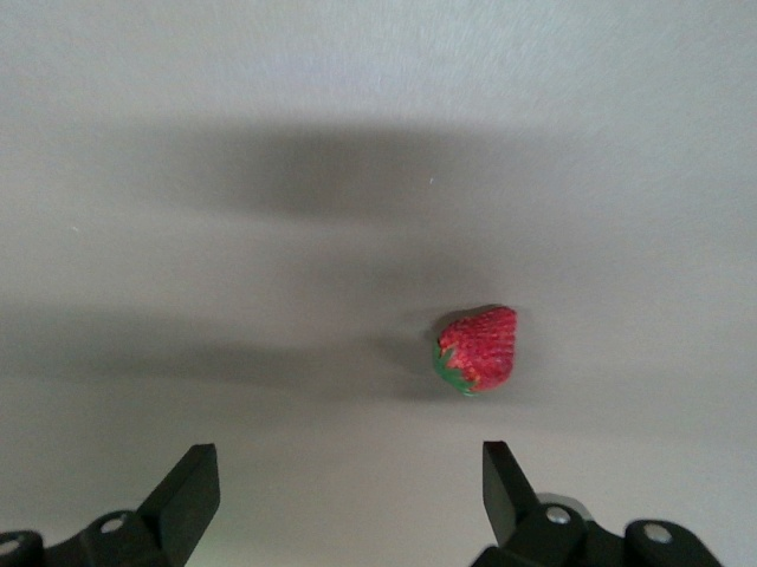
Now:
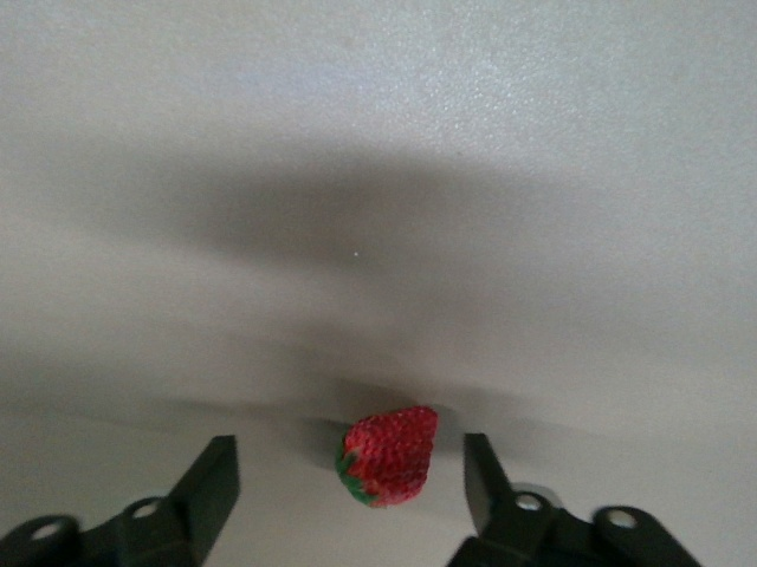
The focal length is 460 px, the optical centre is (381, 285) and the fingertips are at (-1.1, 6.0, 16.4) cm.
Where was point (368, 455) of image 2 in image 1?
[464, 349]
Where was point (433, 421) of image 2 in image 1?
[513, 318]
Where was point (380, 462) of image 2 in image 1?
[475, 354]
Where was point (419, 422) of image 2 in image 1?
[501, 320]
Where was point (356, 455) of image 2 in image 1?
[453, 350]
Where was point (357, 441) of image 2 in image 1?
[451, 340]
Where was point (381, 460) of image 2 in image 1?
[475, 352]
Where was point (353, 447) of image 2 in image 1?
[448, 345]
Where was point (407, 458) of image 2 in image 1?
[496, 349]
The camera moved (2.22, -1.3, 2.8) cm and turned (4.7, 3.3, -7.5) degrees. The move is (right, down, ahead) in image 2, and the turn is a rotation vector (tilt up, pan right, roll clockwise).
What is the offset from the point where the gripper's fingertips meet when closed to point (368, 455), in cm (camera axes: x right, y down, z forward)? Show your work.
Match in image 1: (464, 349)
Lens distortion: small
With the camera's turn undone = (464, 349) rotated by (-4.7, -3.3, 7.5) degrees = (426, 396)
Shift in y = 396 - 455 = -59 px
Pixels from centre = 396 - 285 = 111 px
Depth = (focal length * move down - pixels from centre * move ahead) / shift = (460 * (-1.3) - 111 * 2.8) / (-59) = (-598 - 310.8) / (-59) = -908.8 / (-59) = 15.4 cm
Right of the camera = (x - centre x) * depth / focal length = (368 - 381) * 15.4 / 460 = -0.4 cm
Down from the camera = (y - centre y) * depth / focal length = (455 - 285) * 15.4 / 460 = 5.7 cm
From the fingertips = (right, down, depth) - fingertips = (-0.4, 5.7, 15.4) - (-1.1, 6.0, 16.4) = (0.7, -0.3, -1.0) cm
Between the fingers? yes
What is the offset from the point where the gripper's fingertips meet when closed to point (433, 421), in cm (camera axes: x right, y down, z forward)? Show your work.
Match in image 1: (513, 318)
Lens distortion: small
With the camera's turn undone = (513, 318) rotated by (-4.7, -3.3, 7.5) degrees = (478, 371)
Shift in y = 371 - 421 = -50 px
Pixels from centre = 371 - 285 = 86 px
Depth = (focal length * move down - pixels from centre * move ahead) / shift = (460 * (-1.3) - 86 * 2.8) / (-50) = (-598 - 240.8) / (-50) = -838.8 / (-50) = 16.8 cm
Right of the camera = (x - centre x) * depth / focal length = (433 - 381) * 16.8 / 460 = 1.9 cm
Down from the camera = (y - centre y) * depth / focal length = (421 - 285) * 16.8 / 460 = 5.0 cm
From the fingertips = (right, down, depth) - fingertips = (1.9, 5.0, 16.8) - (-1.1, 6.0, 16.4) = (3.0, -1.0, 0.4) cm
Between the fingers? maybe
